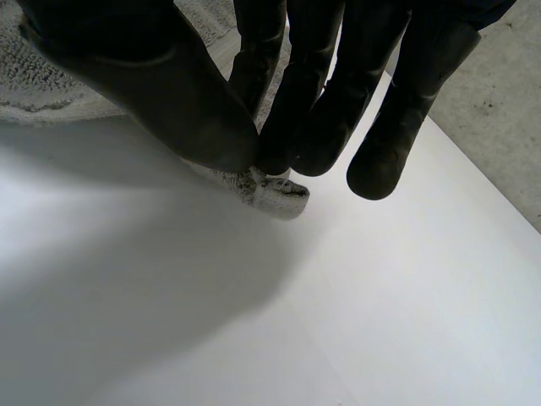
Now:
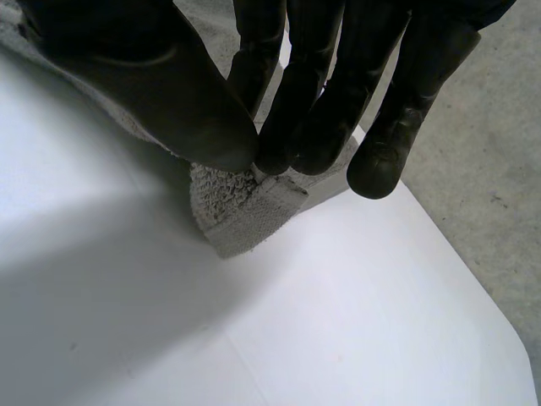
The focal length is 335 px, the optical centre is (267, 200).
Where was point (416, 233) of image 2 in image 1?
[513, 238]
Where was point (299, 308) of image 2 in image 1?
[424, 357]
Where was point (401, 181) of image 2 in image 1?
[484, 176]
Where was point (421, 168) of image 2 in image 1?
[508, 160]
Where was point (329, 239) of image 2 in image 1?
[433, 263]
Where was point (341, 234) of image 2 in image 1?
[443, 254]
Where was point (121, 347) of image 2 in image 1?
out of view
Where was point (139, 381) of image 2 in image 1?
out of view
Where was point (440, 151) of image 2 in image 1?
[532, 140]
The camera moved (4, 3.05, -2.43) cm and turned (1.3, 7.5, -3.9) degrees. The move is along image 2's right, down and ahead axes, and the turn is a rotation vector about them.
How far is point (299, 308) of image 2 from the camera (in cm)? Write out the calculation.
Same point in image 1: (424, 357)
Lens distortion: small
With the camera's turn undone = (424, 357) rotated by (-1.3, -7.5, 3.9) degrees = (364, 367)
Parallax in x = 364 - 299 = 65 px
Pixels from centre = 364 - 267 = 97 px
Depth = (focal length × move right - pixels from centre × move ahead) / parallax = (335 × 4 - 97 × (-2.43)) / 65 = (1340 - (-235.71)) / 65 = 1575.71 / 65 = 24.2 cm
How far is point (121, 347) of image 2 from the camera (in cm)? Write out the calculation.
Same point in image 1: out of view, so can't triangulate
Depth by eye ≈ 14.4 cm
